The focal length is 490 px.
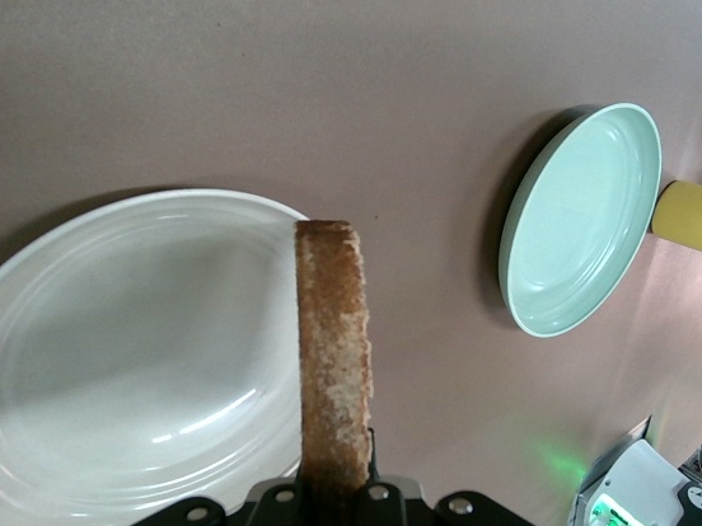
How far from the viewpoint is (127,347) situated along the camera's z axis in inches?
9.36

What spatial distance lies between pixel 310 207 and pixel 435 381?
20.1 centimetres

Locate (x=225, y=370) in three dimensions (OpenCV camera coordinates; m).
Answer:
(-0.068, 0.059, 0.271)

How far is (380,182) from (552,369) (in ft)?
1.10

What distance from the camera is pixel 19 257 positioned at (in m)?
0.18

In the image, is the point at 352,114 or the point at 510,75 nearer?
the point at 352,114

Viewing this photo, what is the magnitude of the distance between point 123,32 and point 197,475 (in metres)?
0.23

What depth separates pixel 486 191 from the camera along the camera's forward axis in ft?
1.14

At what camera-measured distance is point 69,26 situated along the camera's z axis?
0.19 metres

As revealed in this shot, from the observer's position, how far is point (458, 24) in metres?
0.28

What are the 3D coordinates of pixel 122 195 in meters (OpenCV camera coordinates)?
(-0.099, -0.029, 0.218)

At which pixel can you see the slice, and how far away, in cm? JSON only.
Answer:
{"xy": [335, 380], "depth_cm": 12.2}

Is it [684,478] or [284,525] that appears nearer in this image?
[284,525]

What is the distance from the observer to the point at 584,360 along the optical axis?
0.55 meters

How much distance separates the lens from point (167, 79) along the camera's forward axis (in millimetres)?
211

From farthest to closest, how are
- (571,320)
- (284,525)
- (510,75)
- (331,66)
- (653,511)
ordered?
(653,511) → (571,320) → (510,75) → (331,66) → (284,525)

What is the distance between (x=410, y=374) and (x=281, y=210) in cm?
19.7

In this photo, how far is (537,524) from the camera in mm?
666
